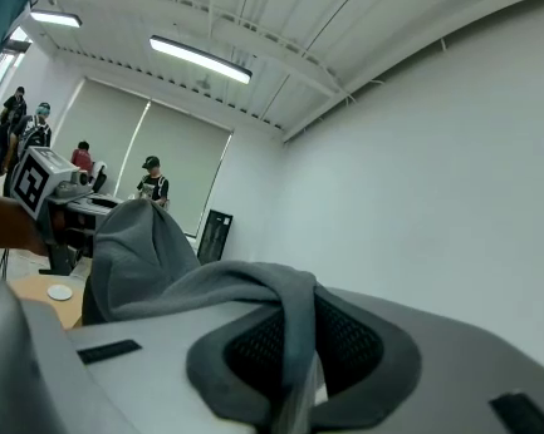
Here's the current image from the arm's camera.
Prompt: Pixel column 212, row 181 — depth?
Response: 136.4 in

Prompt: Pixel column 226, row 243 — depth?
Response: 135.6 in

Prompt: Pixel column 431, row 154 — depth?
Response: 29.9 in

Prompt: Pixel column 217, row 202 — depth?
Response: 132.6 in

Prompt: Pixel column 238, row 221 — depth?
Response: 135.8 in

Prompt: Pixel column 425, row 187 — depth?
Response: 30.8 in

